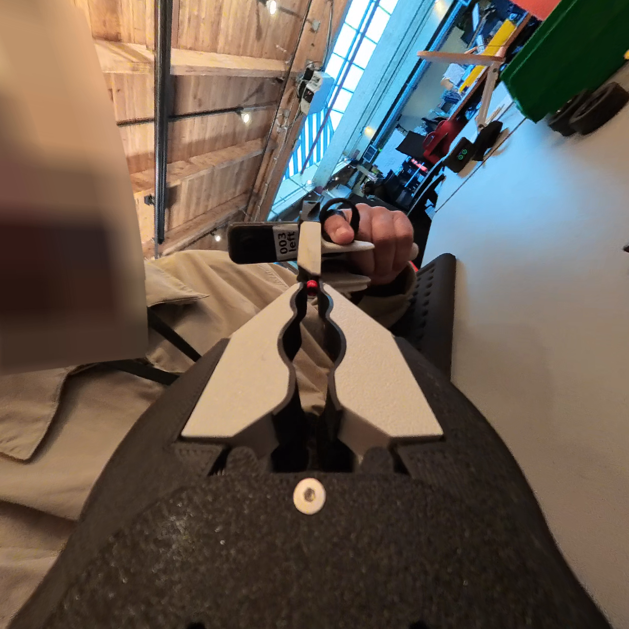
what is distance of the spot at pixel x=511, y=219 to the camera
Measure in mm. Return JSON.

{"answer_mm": 337}

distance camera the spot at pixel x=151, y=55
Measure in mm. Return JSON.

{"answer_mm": 2416}

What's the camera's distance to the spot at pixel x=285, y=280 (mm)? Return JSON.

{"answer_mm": 473}

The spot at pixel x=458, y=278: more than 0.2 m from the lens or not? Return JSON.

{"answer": true}

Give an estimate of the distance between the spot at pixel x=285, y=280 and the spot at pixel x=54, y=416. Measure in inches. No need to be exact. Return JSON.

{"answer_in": 13}

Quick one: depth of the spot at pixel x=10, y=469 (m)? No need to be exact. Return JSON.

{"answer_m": 0.20}

